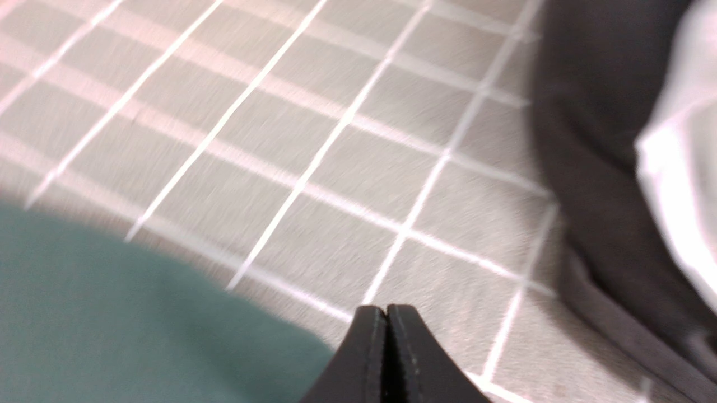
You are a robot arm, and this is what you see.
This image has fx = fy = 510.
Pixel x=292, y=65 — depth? Roughly 250 mm.
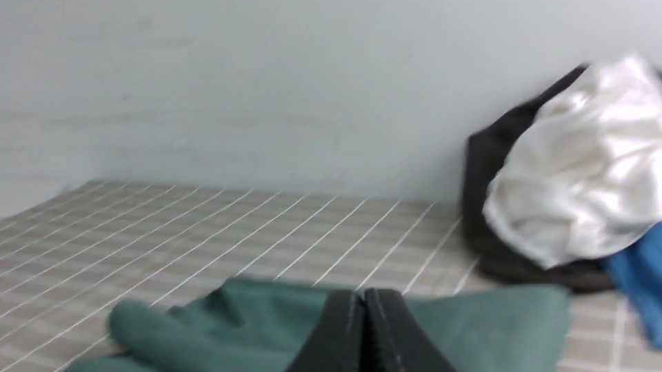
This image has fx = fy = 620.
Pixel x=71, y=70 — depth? Roughly 970 mm.
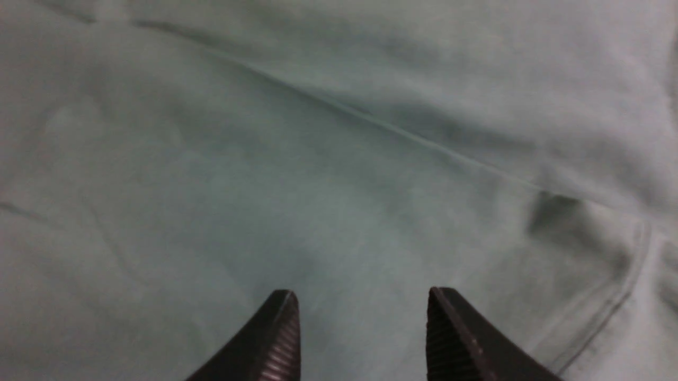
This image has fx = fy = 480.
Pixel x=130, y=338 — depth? Roughly 202 mm.
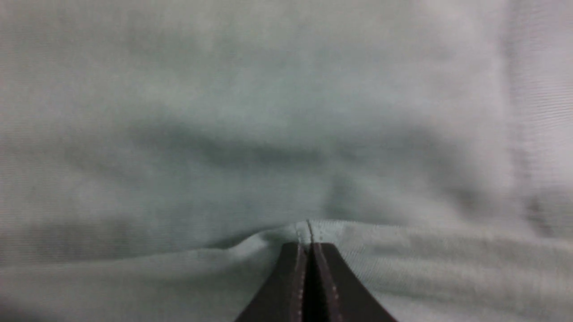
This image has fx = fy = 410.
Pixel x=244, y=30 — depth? Roughly 140 mm.
